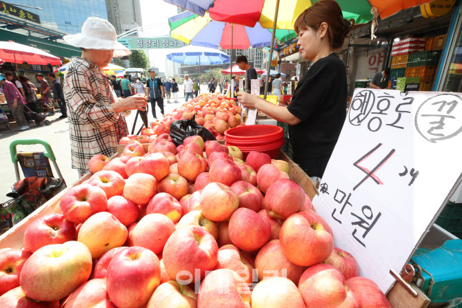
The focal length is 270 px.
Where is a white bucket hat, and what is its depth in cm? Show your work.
Pixel: (98, 37)
Edge pixels: (65, 35), (131, 52)
Size in pixels = sqrt((131 - 65)^2 + (52 - 35)^2) = 68 px
Actual size: about 33.9 cm
Distance from the camera = focal length * actual size / size in pixels = 270 * 33.9 / 68 = 134.6 cm
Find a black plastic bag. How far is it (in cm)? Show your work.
Pixel: (188, 131)
Edge pixels: (170, 129), (214, 136)
Size in pixels = sqrt((214 - 170)^2 + (136 - 129)^2) = 45 px
Actual size: about 23.0 cm
Distance from the camera = focal length * actual size / size in pixels = 270 * 23.0 / 45 = 138.0 cm
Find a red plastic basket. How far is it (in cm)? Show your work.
Pixel: (254, 132)
Edge pixels: (225, 134), (283, 131)
Size in pixels = sqrt((283 - 225)^2 + (134 - 131)^2) = 58 px
Actual size: about 30.9 cm
Distance from the camera = focal length * actual size / size in pixels = 270 * 30.9 / 58 = 143.8 cm
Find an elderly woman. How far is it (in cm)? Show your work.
Pixel: (94, 94)
Edge pixels: (85, 173), (97, 18)
Size in pixels = sqrt((97 - 85)^2 + (173 - 18)^2) = 155 px
Actual size: about 78.2 cm
Distance from the camera = focal length * actual size / size in pixels = 270 * 78.2 / 155 = 136.2 cm
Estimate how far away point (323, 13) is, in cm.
105.1
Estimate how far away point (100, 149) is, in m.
1.445
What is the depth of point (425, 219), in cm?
59.6
